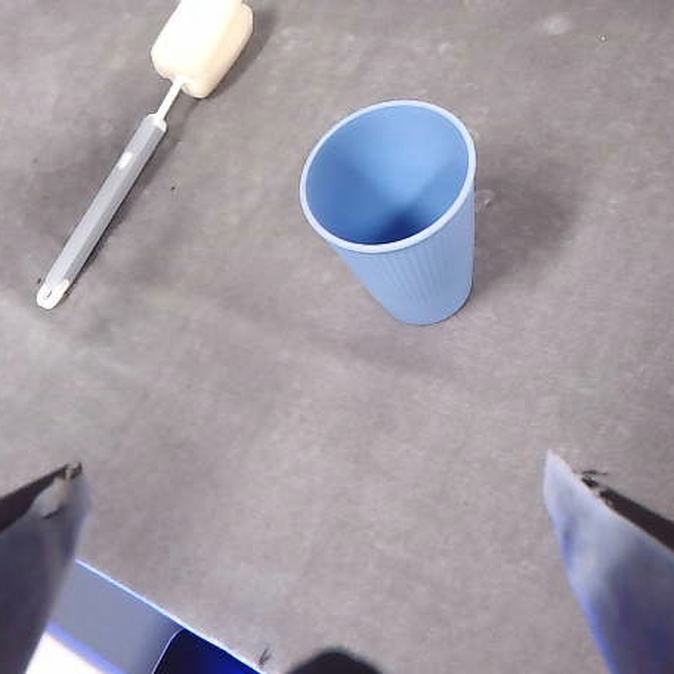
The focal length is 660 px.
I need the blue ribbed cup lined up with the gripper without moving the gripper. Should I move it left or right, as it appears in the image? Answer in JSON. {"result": "left"}
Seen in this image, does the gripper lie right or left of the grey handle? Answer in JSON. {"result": "right"}
